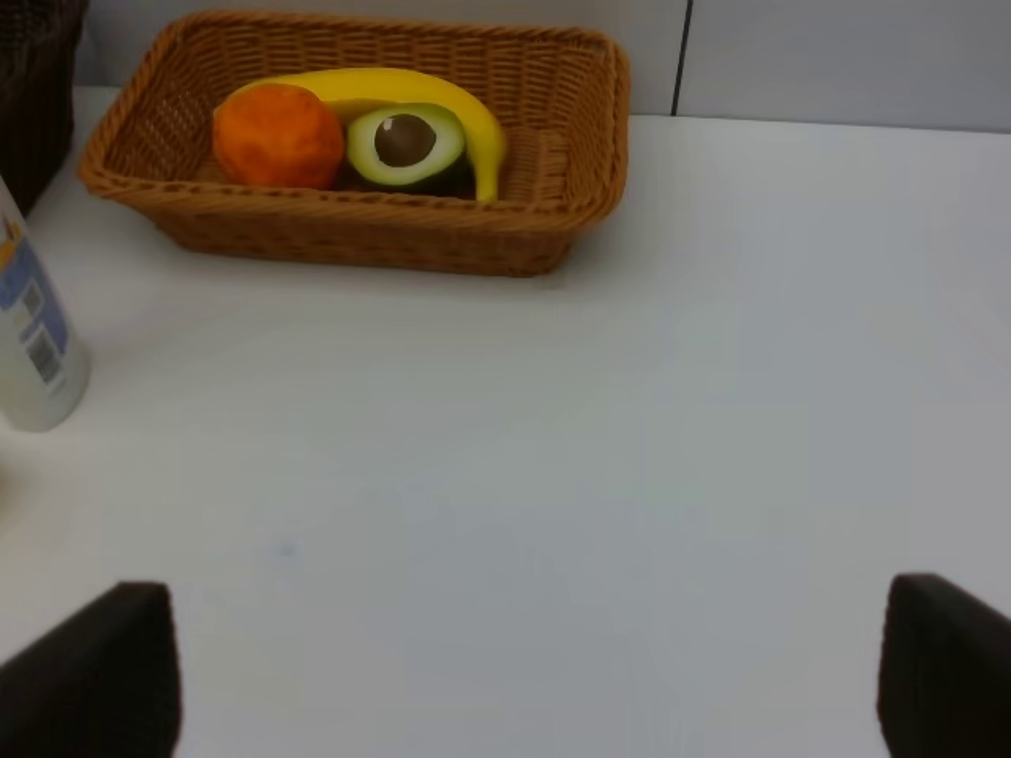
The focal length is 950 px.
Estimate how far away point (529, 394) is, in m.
0.501
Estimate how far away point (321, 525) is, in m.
0.444
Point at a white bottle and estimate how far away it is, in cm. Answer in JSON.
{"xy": [32, 330], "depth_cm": 45.0}
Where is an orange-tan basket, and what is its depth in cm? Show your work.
Position in the image: (365, 229)
Edge pixels: (96, 128), (627, 157)
Apparent size = sqrt((627 - 96)^2 + (157 - 128)^2) = 532 px
True size: about 30.1 cm
Distance = focal length * true size / apparent size = 950 * 30.1 / 532 = 53.8 cm
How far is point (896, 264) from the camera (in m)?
0.572
